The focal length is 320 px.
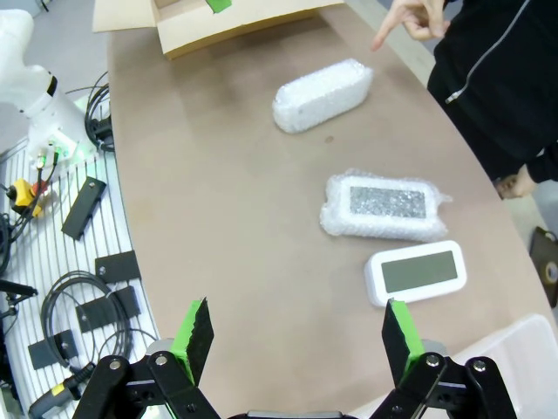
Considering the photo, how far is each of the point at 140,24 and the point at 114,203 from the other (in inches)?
15.53

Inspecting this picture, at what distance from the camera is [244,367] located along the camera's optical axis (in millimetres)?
397

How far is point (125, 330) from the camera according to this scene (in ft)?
1.78

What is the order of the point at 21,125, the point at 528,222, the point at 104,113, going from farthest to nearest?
1. the point at 21,125
2. the point at 528,222
3. the point at 104,113

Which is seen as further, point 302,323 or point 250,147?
point 250,147

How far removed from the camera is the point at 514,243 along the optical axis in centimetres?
43.4

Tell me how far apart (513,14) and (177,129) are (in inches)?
24.37

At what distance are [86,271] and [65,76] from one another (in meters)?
1.99

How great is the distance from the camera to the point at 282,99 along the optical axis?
455mm

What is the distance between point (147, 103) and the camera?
55.9 cm

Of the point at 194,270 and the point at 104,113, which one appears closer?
the point at 194,270

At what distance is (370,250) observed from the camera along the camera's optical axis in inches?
17.49

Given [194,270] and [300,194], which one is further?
[300,194]

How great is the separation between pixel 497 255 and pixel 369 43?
0.49 metres

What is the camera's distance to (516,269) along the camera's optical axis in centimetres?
41.9

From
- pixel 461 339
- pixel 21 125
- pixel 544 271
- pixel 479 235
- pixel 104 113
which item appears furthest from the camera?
pixel 21 125

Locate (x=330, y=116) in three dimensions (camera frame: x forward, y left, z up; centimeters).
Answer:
(51.0, -8.5, 16.8)

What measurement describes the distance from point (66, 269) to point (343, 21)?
85.2 centimetres

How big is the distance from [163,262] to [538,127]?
2.232ft

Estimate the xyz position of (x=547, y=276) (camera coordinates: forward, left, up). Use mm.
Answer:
(1238, -1452, -322)

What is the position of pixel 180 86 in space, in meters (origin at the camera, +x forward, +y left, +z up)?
(0.567, 0.195, 0.256)

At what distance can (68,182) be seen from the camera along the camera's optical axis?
67.4 centimetres

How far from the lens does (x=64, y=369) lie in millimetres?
512
